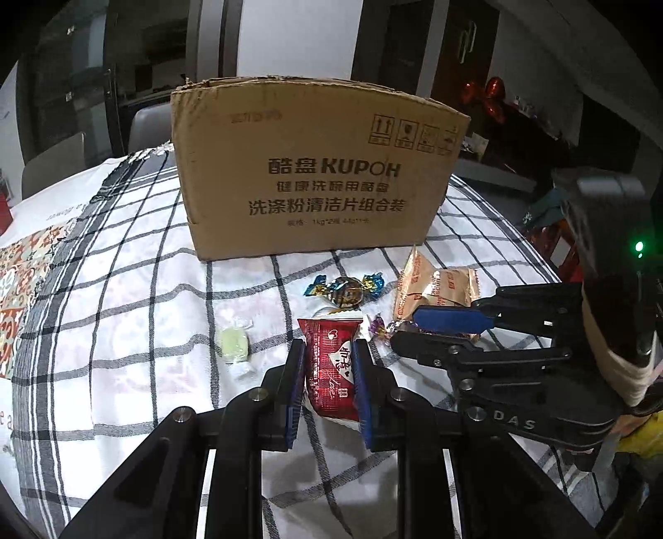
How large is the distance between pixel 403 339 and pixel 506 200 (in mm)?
3220

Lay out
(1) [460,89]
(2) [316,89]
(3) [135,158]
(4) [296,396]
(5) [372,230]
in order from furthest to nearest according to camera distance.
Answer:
(1) [460,89], (3) [135,158], (5) [372,230], (2) [316,89], (4) [296,396]

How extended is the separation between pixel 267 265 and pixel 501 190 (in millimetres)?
3250

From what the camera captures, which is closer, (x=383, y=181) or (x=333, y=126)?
(x=333, y=126)

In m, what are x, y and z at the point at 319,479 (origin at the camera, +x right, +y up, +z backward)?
(-0.005, -0.112, -0.113)

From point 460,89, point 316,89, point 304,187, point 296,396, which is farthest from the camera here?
point 460,89

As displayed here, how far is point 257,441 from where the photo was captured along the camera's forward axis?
6.2 cm

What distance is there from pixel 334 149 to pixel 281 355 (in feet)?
0.490

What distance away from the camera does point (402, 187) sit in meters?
0.202

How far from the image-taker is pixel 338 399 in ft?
0.335

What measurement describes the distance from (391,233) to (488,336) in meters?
0.137

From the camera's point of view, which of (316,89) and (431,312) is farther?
(431,312)

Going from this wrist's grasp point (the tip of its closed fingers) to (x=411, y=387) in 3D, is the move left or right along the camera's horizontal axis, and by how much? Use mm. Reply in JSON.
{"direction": "right", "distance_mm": 58}

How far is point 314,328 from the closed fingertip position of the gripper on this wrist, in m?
0.017

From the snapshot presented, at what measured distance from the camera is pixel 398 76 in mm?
2209

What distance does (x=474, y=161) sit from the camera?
2.022m

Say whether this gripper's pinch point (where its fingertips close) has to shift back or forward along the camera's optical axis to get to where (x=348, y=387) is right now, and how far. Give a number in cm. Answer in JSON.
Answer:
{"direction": "back", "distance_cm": 2.6}

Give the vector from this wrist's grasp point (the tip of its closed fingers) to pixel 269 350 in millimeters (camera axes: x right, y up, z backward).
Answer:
(-41, -13, -38)

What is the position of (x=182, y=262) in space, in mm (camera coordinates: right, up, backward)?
(-136, 18, -211)

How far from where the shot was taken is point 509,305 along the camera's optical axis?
13.5 cm

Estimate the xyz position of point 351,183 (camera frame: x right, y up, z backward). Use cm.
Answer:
(1.8, 7.7, -19.0)

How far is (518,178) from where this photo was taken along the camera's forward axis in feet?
7.453

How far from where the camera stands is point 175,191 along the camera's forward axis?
1.003ft

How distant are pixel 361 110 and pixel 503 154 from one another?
126.62 inches

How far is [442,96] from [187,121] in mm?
2667

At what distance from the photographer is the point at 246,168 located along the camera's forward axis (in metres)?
0.159

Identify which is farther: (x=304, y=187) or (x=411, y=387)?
(x=304, y=187)
